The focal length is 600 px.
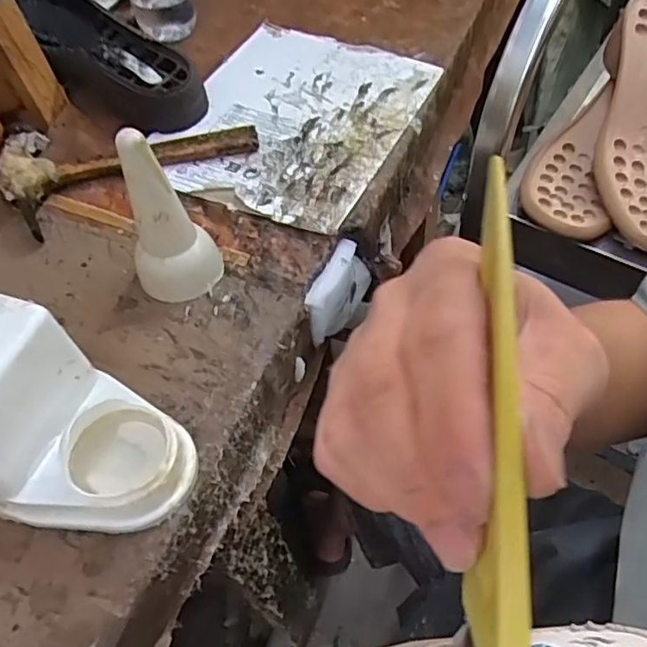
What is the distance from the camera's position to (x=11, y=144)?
621 millimetres

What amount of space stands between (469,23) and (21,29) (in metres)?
0.494

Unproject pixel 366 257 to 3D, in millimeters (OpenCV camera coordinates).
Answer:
(47, -64, 592)

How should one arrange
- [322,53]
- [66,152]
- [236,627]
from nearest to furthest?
1. [66,152]
2. [322,53]
3. [236,627]

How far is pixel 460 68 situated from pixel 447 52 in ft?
0.132

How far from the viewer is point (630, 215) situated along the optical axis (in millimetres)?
469

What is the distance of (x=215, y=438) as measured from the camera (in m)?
0.445

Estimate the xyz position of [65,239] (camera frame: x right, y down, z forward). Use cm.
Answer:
(-23.0, -7.5, 58.0)

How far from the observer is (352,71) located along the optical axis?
2.292 feet

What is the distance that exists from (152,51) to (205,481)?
1.534 ft

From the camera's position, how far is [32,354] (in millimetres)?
379

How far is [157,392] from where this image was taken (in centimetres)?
47.2

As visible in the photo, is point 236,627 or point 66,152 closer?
point 66,152

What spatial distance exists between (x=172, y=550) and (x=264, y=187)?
13.40 inches

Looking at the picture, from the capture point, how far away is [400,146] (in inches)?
24.39

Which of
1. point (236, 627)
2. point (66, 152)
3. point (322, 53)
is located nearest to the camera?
point (66, 152)

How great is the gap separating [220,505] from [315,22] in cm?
60.7

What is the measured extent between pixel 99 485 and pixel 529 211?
15.35 inches

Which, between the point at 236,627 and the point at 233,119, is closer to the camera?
the point at 233,119

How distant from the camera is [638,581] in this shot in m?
0.278

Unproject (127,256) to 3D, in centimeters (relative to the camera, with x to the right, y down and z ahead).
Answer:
(-17.0, -5.8, 56.2)

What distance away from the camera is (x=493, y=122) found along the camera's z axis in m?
0.509
